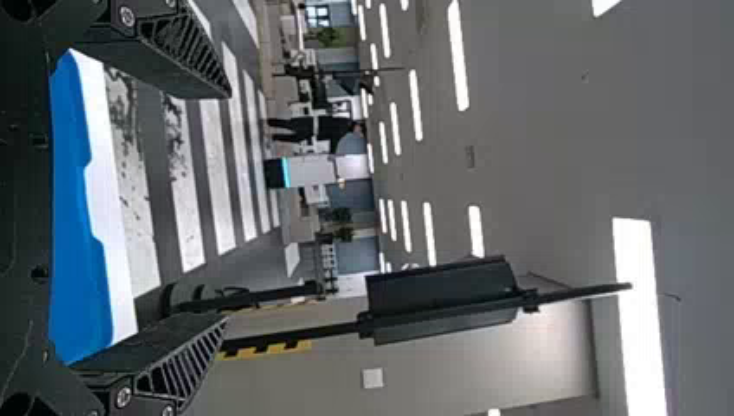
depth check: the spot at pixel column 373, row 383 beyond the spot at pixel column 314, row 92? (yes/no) No.
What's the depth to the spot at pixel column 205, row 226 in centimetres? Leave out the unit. 297
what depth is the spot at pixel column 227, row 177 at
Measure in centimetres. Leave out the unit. 372
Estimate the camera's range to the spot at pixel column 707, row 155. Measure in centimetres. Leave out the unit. 161
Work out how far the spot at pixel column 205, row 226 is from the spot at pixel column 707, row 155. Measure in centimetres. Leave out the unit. 311
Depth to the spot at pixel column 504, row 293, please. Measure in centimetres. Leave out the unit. 176
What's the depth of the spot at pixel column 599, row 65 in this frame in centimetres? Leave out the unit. 221
